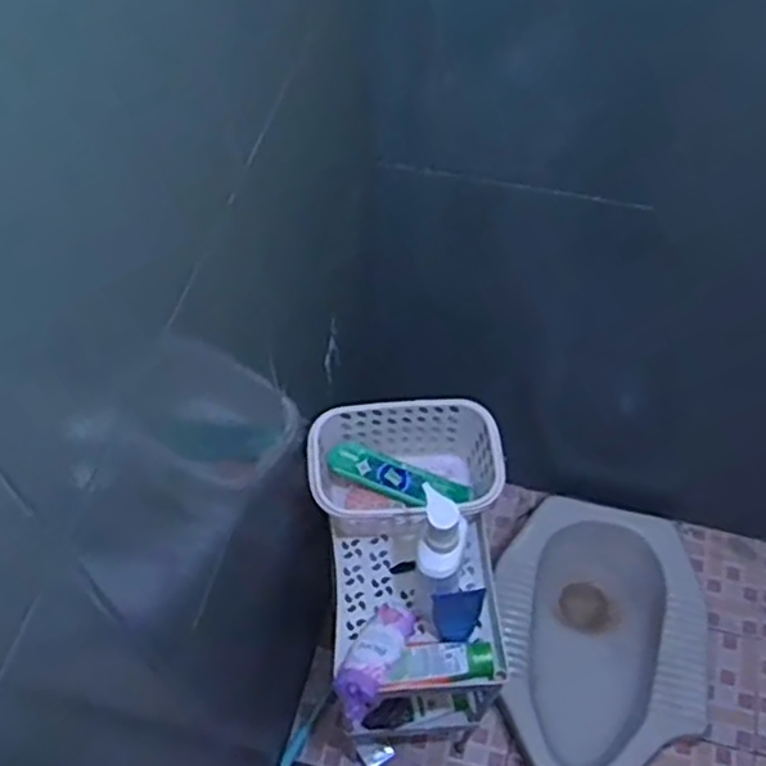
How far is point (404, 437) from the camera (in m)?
1.006
